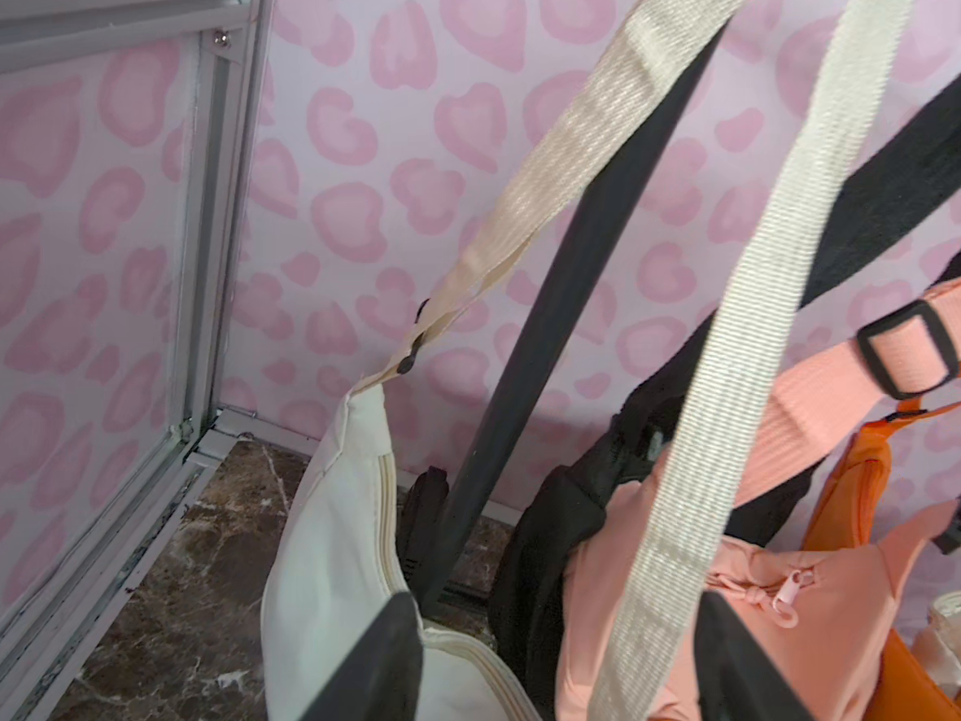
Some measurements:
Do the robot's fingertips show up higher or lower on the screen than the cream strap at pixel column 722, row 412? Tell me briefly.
The robot's fingertips are lower in the photo.
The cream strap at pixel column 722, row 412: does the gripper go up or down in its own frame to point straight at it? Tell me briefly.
The gripper should go down.
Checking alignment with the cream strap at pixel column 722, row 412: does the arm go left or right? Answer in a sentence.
Measured against the claw, the cream strap at pixel column 722, row 412 lies right.
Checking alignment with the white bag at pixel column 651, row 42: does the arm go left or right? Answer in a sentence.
Measured against the claw, the white bag at pixel column 651, row 42 lies right.
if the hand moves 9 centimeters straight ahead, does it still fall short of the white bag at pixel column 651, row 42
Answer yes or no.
Yes
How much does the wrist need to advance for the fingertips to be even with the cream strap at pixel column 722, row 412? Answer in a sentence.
Along the gripper's pointing direction, the cream strap at pixel column 722, row 412 lies ahead of the fingertips by 81 millimeters.
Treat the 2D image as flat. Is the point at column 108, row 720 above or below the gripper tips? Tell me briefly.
The point at column 108, row 720 appears below the gripper tips in the 2D image.
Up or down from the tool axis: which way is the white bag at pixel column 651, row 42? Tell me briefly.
Shift up.
